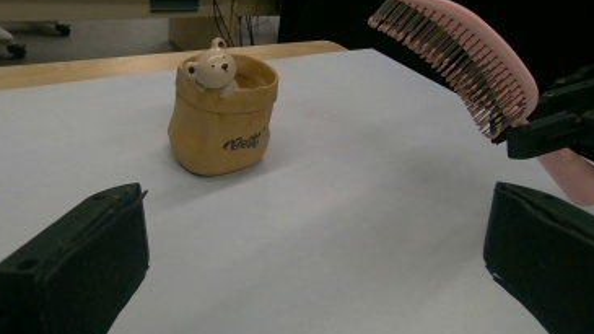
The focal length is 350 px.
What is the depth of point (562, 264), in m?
0.069
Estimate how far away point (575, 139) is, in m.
0.229
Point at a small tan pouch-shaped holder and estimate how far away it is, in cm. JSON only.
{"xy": [218, 134], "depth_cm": 26.3}
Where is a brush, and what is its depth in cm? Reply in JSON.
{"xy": [430, 23], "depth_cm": 20.7}
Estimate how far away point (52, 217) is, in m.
0.229
